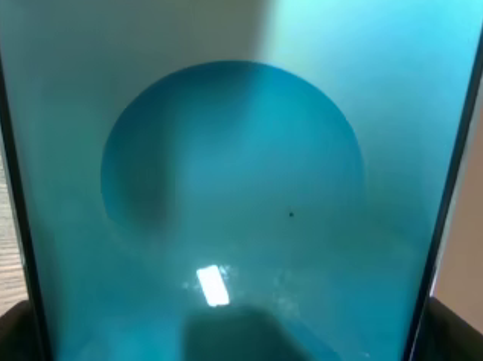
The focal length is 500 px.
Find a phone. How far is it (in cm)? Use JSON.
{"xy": [239, 23], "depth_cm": 7.1}
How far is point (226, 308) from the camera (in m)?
0.088
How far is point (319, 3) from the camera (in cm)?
7.1
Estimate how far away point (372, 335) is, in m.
0.091
